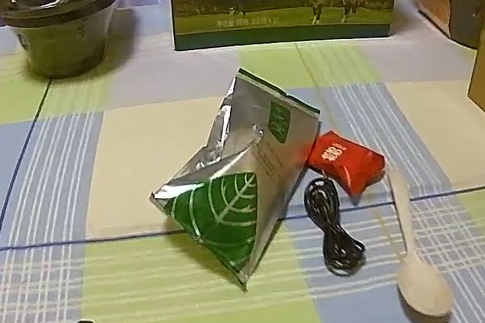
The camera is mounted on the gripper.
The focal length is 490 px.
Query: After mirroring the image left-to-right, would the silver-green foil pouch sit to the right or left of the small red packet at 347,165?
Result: right
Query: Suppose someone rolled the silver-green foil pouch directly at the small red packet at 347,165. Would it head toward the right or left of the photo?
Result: right
